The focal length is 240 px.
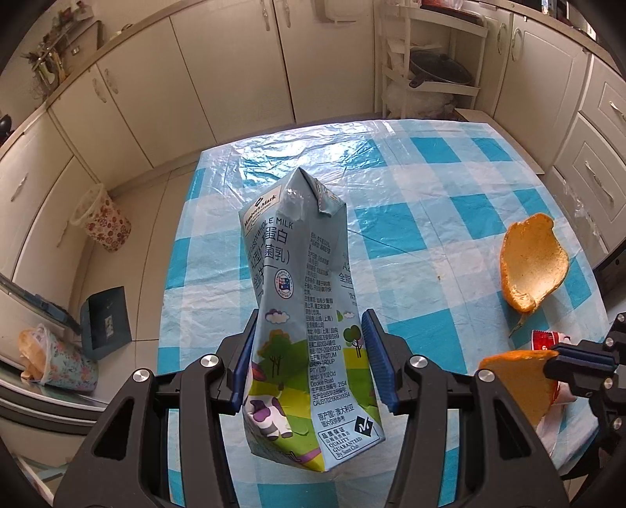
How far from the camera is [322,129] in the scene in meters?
0.299

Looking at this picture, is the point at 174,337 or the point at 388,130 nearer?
the point at 174,337

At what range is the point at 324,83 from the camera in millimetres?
789

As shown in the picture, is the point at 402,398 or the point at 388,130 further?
the point at 388,130

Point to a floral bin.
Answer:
(103, 220)

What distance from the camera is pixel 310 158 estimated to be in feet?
0.877

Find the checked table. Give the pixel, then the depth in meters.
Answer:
[430,175], 0.238 meters

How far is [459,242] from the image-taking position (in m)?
0.192

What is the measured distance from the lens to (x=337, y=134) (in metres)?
0.290

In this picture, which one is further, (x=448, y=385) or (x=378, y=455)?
(x=378, y=455)

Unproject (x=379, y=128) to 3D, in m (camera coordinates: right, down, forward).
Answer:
(0.094, -0.173, 0.292)

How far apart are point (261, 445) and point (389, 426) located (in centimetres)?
10.6

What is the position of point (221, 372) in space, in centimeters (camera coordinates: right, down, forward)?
(-3.1, 4.1, 7.1)

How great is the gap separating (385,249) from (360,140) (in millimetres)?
163

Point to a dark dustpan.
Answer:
(105, 322)

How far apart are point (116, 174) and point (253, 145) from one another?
1.128 m

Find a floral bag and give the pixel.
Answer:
[54, 361]

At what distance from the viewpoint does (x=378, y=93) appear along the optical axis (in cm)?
83.3

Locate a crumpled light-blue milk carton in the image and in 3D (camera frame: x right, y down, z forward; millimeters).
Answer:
(297, 273), at (-5, 8, 91)

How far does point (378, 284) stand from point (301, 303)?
109mm

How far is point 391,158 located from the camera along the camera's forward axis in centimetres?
25.7

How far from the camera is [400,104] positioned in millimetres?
717
